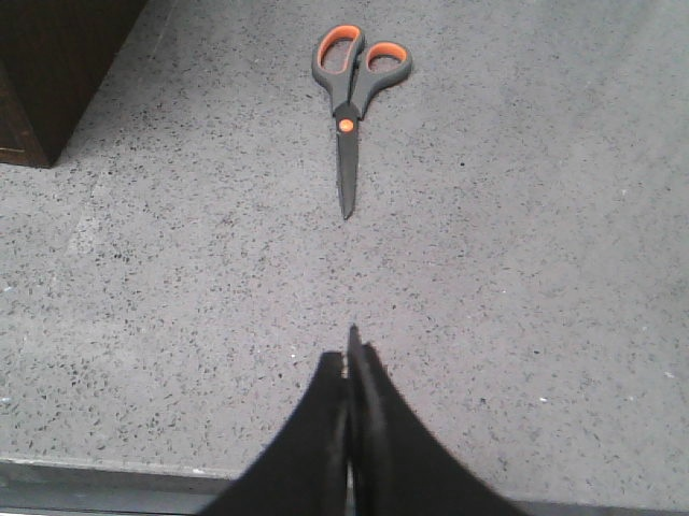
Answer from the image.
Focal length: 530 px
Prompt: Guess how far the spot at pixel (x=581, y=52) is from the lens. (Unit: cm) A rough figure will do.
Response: 48

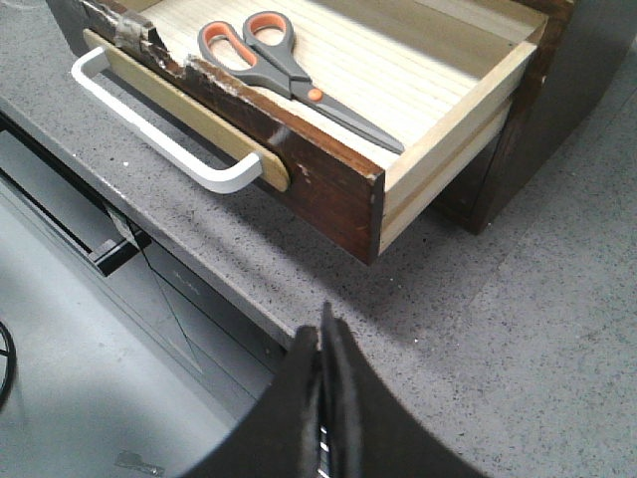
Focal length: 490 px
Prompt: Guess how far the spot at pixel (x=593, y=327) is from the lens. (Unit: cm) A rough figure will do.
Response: 37

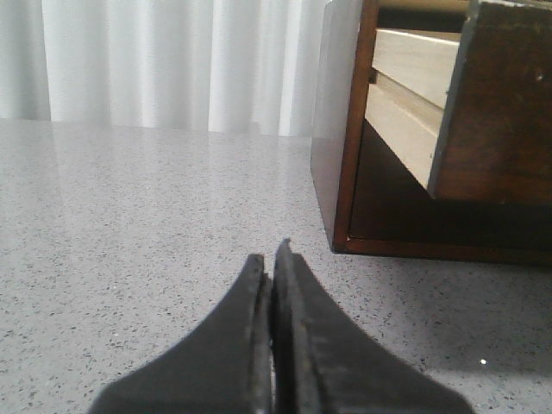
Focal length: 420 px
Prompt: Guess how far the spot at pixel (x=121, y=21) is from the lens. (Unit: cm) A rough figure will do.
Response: 70

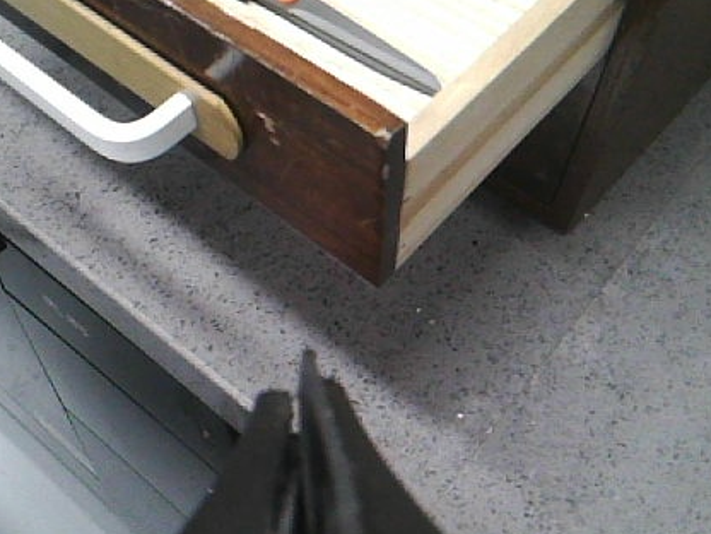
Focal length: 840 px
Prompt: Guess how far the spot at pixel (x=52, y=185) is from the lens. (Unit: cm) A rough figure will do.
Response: 44

